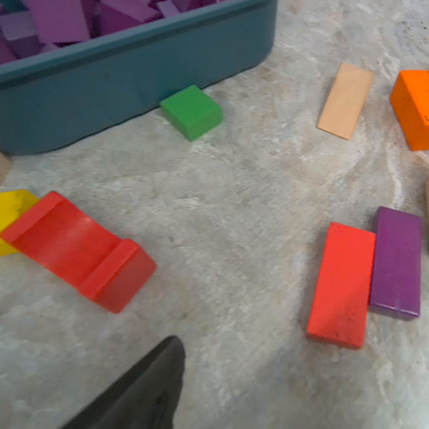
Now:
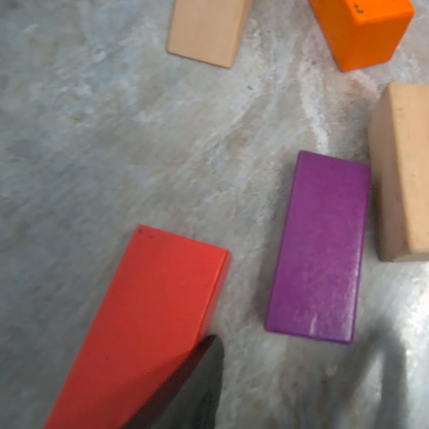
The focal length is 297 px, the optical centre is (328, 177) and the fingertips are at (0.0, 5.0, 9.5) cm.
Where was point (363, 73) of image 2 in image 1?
[424, 153]
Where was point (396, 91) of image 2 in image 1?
out of view
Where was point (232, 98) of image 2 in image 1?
[349, 155]
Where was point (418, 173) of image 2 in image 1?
out of view
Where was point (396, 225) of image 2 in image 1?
out of view
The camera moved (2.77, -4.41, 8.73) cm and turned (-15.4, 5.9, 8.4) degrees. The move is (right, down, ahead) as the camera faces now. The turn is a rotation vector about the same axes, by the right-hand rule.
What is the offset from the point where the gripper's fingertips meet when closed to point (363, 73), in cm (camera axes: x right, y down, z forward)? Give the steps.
Same point in image 1: (424, 153)
Lens distortion: small
Corrected for the turn = (424, 153) rotated by (15.4, -5.9, -8.4) degrees = (386, 58)
Shift in x = 386 - 363 = 23 px
Pixels from centre = 386 - 328 = 58 px
Depth = (focal length * move right - pixels from centre * move ahead) / shift = (297 * 2.77 - 58 * 8.73) / 23 = (822.69 - 506.34) / 23 = 316.35 / 23 = 13.8 cm
Right of the camera: about 1.6 cm
Down from the camera: about -4.5 cm
Offset = (right, down, depth) - fingertips = (1.6, -4.5, 13.8) - (0.0, 5.0, 9.5) = (1.6, -9.5, 4.3) cm
Between the fingers? no
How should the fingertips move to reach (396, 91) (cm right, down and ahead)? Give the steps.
Same point in image 1: out of view, so can't triangulate
Estimated depth: about 10.9 cm
Right of the camera: about 2.5 cm
Down from the camera: about -3.0 cm
Offset = (right, down, depth) - fingertips = (2.5, -3.0, 10.9) - (0.0, 5.0, 9.5) = (2.5, -8.0, 1.4) cm
Between the fingers? no
